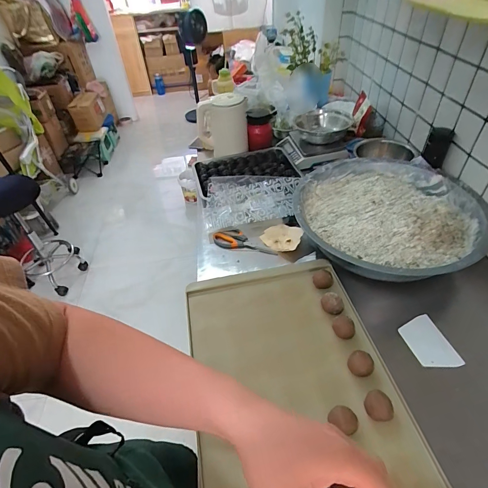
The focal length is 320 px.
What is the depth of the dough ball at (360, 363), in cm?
64.1
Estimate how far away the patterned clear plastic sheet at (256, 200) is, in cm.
102.4
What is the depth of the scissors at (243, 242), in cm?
94.7
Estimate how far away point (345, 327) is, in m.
0.677
